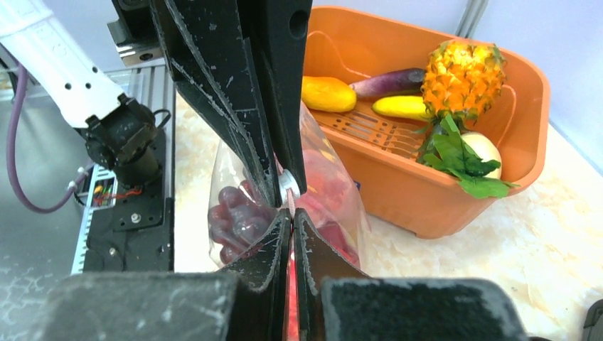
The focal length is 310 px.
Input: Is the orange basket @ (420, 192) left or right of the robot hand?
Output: right
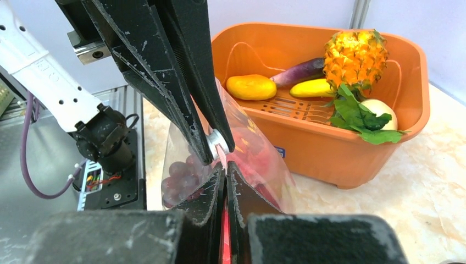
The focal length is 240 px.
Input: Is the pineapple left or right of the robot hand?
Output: right
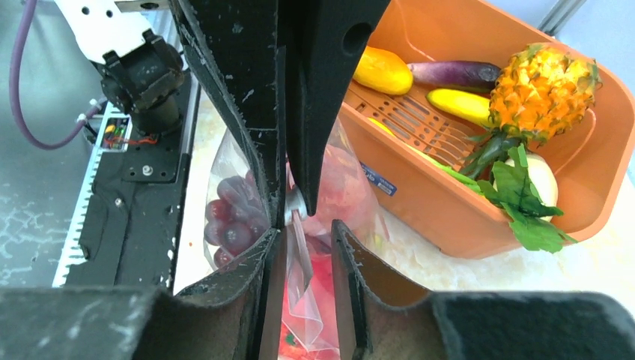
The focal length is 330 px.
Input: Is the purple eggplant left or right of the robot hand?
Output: right
